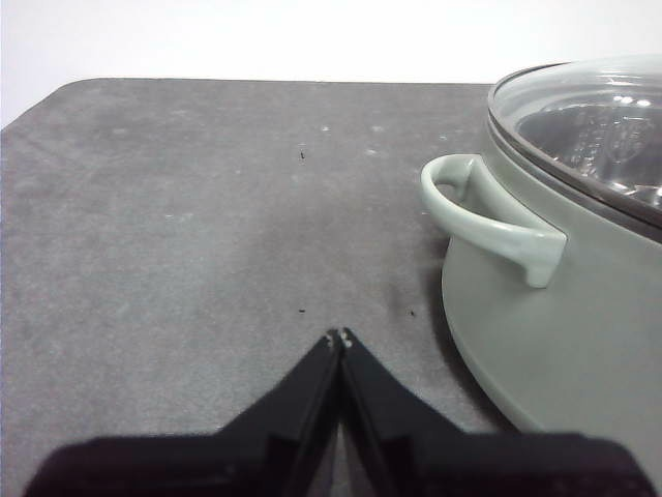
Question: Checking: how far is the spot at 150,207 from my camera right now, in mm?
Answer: Depth: 411 millimeters.

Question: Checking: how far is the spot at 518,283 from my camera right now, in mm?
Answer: Depth: 191 millimeters.

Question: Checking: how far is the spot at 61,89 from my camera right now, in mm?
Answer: Depth: 673 millimeters.

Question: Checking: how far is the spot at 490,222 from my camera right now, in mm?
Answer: Depth: 171 millimeters.

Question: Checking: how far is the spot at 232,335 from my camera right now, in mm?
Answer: Depth: 291 millimeters.

